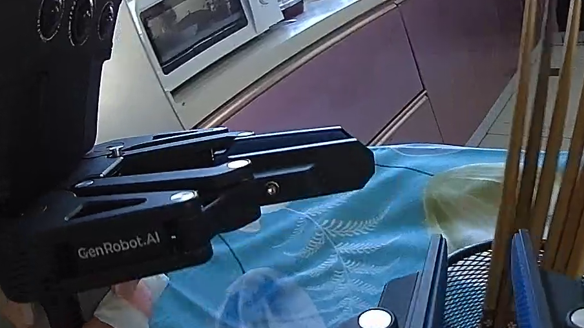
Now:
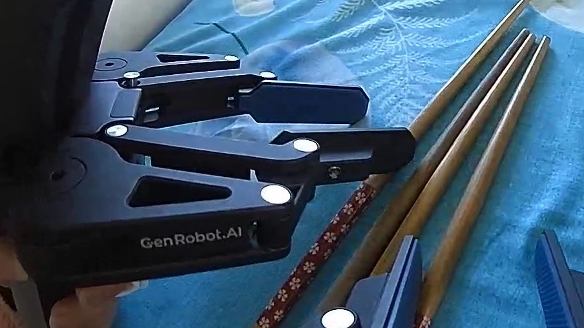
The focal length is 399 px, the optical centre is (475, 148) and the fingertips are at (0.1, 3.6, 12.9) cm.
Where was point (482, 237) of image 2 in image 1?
out of view
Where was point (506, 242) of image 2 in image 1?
out of view
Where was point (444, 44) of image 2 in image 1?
[375, 292]
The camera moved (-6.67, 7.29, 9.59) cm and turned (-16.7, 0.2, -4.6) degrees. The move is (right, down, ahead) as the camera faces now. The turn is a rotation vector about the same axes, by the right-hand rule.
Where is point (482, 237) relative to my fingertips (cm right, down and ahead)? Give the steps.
Match in image 1: out of view, so can't triangulate
Depth by eye ≈ 13.3 cm
Right of the camera = (x - centre x) · depth / focal length = (482 - 475) · 13.3 / 399 = 0.2 cm
Down from the camera = (y - centre y) · depth / focal length = (237 - 148) · 13.3 / 399 = 3.0 cm
Offset = (right, down, depth) - fingertips = (0.2, 3.0, 13.3) - (0.1, 3.6, 12.9) = (0.1, -0.6, 0.4) cm
If I closed now, would that point be between the fingertips? maybe
